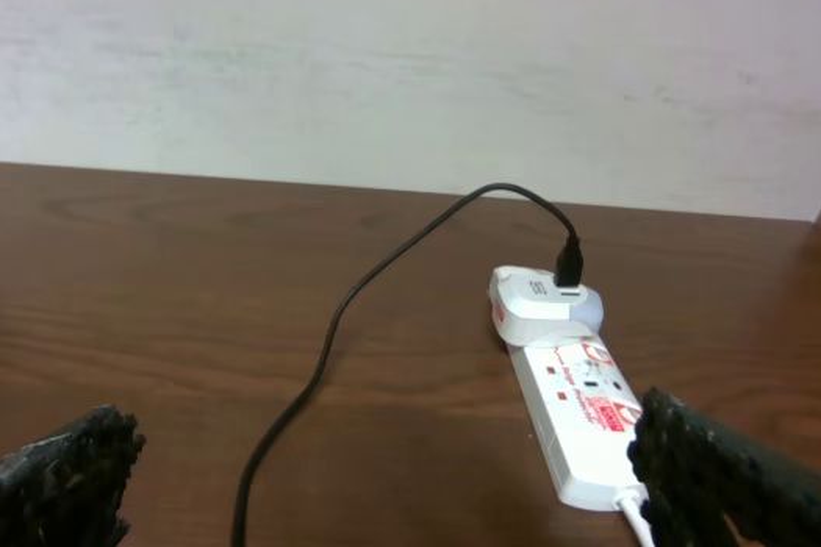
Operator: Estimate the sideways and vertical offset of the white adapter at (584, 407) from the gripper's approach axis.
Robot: Shift 12.2 cm to the right and 12.4 cm down.
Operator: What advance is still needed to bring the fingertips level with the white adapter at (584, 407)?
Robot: Approx. 15.8 cm.
